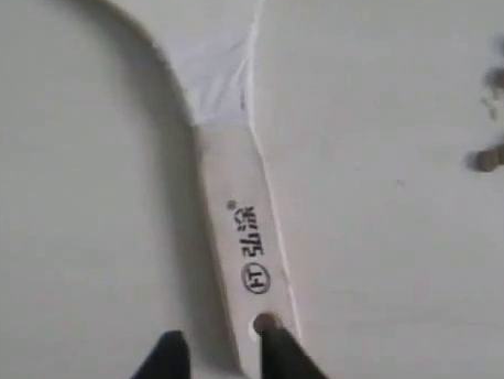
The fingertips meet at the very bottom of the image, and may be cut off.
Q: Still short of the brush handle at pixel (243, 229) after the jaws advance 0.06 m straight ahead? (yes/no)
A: yes
